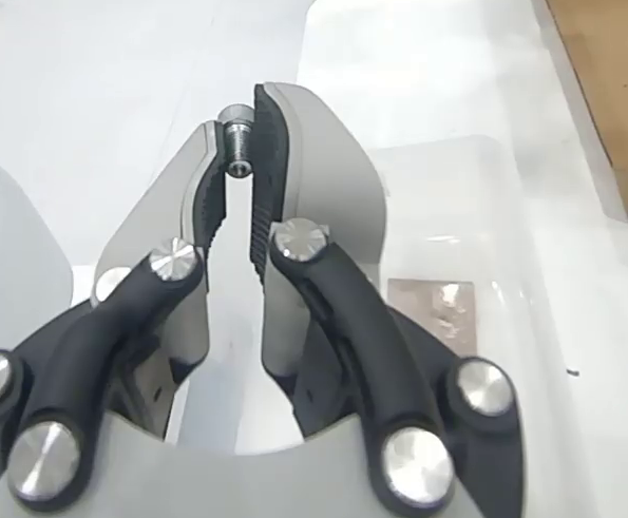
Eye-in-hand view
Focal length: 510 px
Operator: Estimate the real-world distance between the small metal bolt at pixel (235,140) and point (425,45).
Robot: 46.1 cm
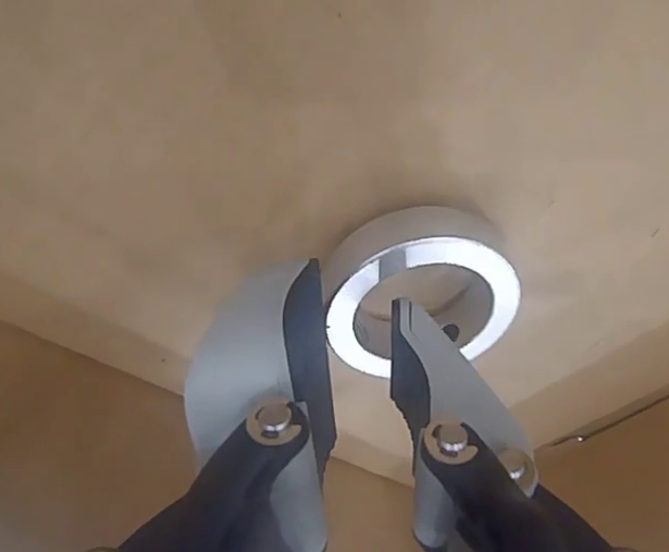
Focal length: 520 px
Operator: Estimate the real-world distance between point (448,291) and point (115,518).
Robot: 10.8 cm
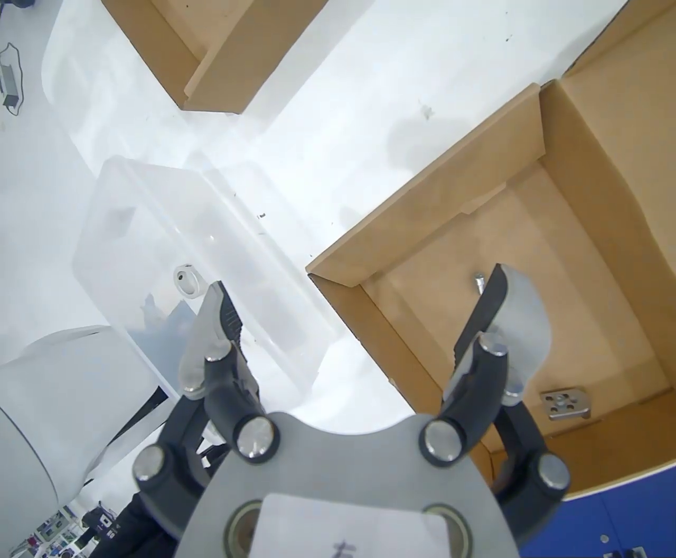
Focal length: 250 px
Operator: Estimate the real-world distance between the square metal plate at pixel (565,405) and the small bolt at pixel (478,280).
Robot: 15.2 cm
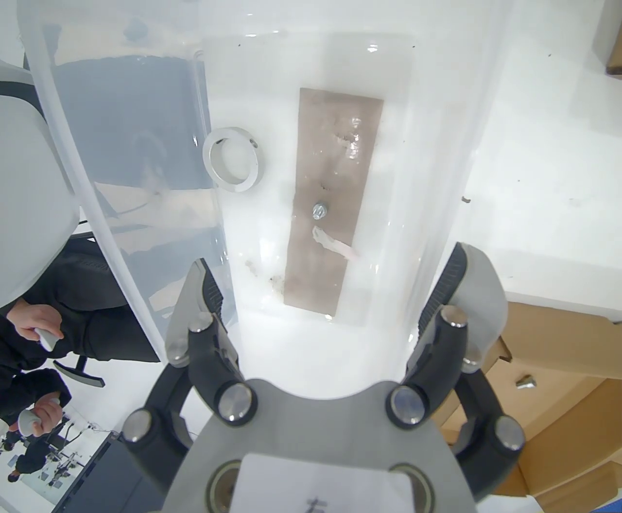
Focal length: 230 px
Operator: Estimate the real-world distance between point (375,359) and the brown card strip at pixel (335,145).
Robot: 26.3 cm
